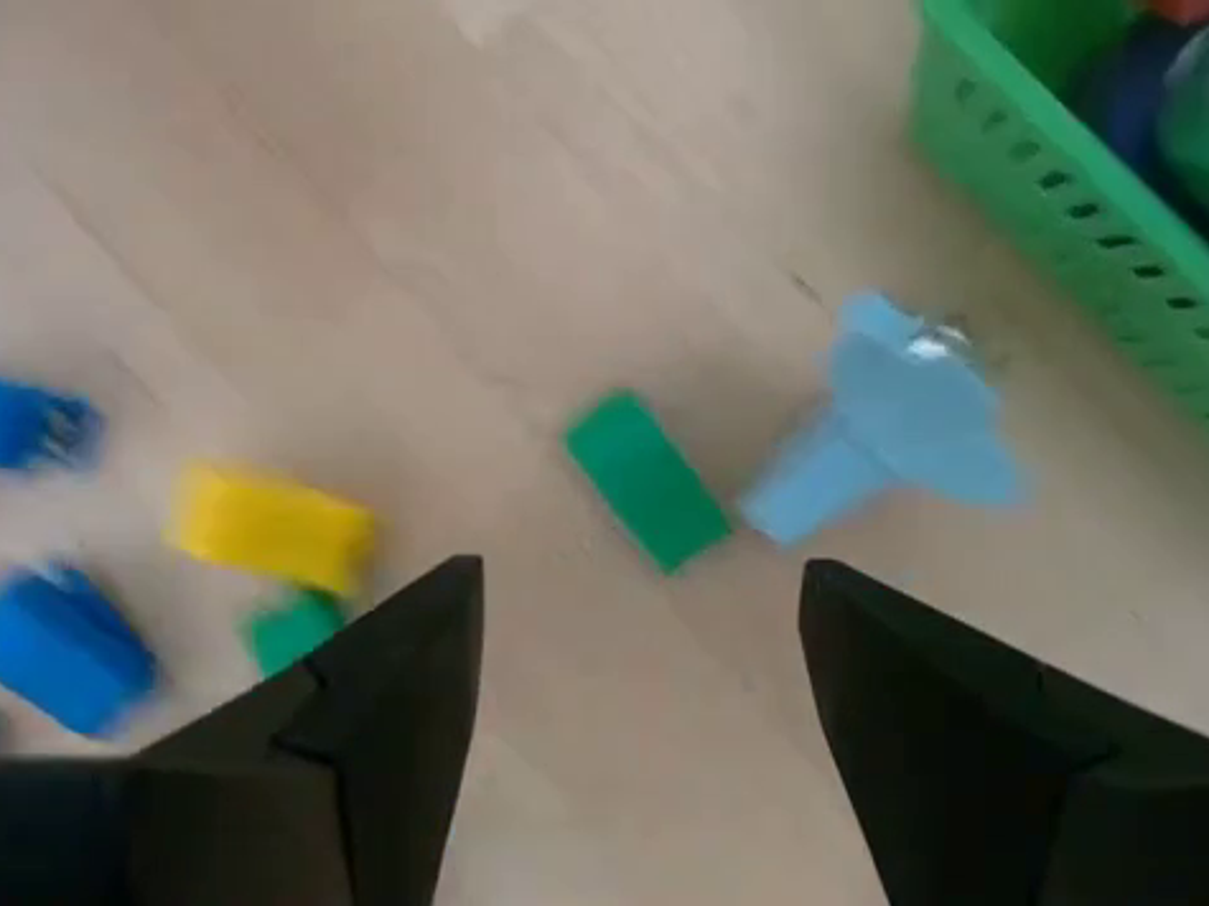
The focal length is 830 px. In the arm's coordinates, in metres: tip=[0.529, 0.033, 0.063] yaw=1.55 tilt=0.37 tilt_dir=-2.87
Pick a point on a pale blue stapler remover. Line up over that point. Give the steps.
Pale blue stapler remover: pixel (899, 418)
Where the gripper would land: (659, 550)
Error right in the picture ≈ 0.039 m
Error up in the picture ≈ 0.026 m
Picture right, in the arm's axes = (cos(yaw), sin(yaw)) = (cos(1.55), sin(1.55)) = (0.021, 1.000)
Picture up, in the arm's axes = (-sin(yaw), cos(yaw)) = (-1.000, 0.021)
Move = error right × picture right + error up × picture up = 0.039 × (0.021, 1.000) + 0.026 × (-1.000, 0.021) = (-0.025, 0.040) m
Goal = tip + move = (0.529, 0.033) + (-0.025, 0.040) = (0.504, 0.073) m
Length of the move = √((-0.025)² + 0.040²) = 0.047 m
Lined up before the move (within 0.02 m)? 0.047 ≥ 0.02, so no
